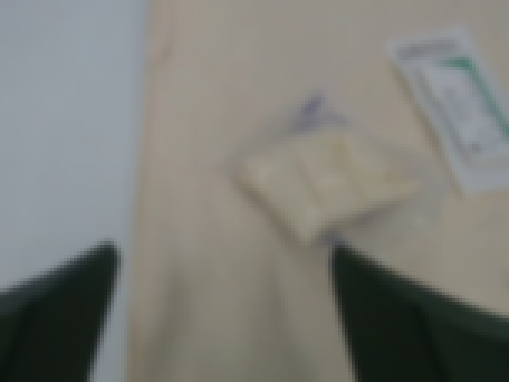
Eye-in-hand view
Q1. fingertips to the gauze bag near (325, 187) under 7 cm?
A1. No.

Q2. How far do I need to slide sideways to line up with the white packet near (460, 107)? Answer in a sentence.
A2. Taken left-right from the claw, the white packet near (460, 107) is located 15.2 cm to the right.

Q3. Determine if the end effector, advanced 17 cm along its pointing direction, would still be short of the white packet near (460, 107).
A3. No.

